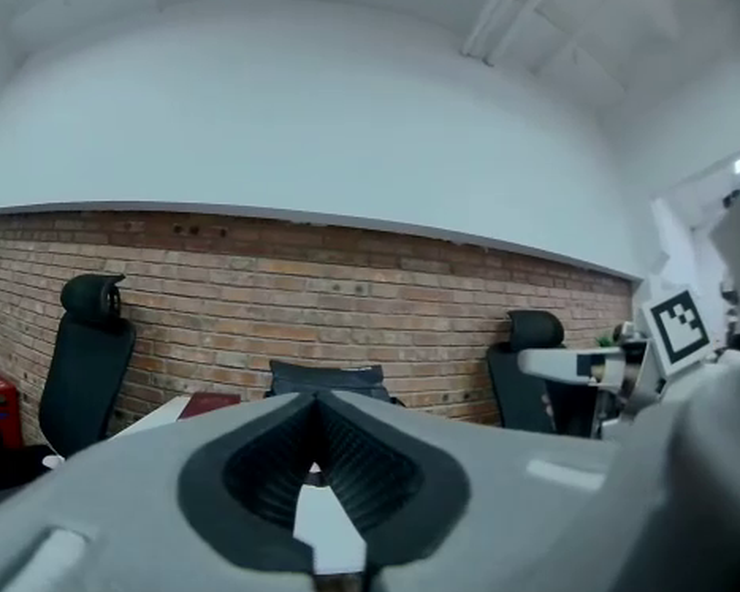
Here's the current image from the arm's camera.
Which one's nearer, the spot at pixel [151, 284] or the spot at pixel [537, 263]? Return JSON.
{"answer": "spot at pixel [151, 284]"}
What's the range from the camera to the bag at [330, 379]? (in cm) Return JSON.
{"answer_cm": 59.5}
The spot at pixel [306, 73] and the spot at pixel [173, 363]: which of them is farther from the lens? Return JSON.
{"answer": "spot at pixel [306, 73]"}
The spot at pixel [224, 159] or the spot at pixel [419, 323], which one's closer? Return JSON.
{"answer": "spot at pixel [224, 159]"}
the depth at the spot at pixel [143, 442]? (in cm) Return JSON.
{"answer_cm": 4.7}
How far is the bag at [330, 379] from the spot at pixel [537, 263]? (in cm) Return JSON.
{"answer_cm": 125.1}
